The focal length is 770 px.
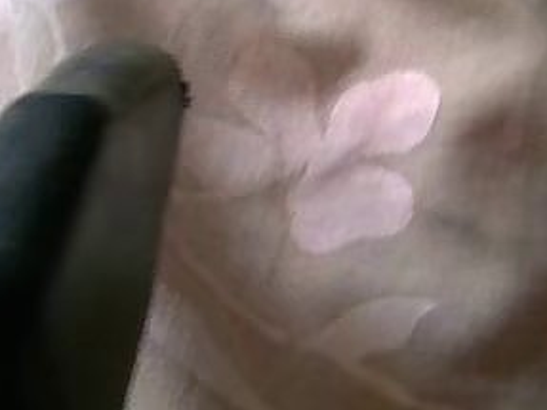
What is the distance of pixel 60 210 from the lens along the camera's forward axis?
0.064 metres

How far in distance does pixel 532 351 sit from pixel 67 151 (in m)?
0.075

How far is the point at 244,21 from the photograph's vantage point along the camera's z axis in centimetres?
13.7

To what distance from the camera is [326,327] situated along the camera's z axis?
117 millimetres

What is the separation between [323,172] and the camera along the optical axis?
125 mm

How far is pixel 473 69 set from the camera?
0.407 feet

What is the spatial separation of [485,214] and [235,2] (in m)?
0.059

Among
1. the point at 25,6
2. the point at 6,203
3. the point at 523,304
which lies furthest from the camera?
the point at 25,6

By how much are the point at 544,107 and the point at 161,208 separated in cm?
6.2

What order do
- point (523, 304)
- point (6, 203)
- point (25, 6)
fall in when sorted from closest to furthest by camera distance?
point (6, 203)
point (523, 304)
point (25, 6)

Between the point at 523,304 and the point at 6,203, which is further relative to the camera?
the point at 523,304

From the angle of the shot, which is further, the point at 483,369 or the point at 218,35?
the point at 218,35

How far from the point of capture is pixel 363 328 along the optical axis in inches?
4.56

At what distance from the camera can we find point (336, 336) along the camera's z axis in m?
0.116

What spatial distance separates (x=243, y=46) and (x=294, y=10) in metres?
0.012

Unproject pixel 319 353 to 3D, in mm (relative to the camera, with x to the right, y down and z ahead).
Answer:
(7, 22, 116)

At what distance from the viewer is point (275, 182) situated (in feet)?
0.414

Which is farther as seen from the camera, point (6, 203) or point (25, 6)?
point (25, 6)

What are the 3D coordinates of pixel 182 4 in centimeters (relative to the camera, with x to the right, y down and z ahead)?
(-1.6, -3.5, 13.7)

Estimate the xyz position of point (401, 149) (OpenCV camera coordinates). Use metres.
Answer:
(0.021, -0.009, 0.122)

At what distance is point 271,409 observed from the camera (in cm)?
11.3

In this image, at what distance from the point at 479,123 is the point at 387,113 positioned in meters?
0.015

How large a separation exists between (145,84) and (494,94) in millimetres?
60
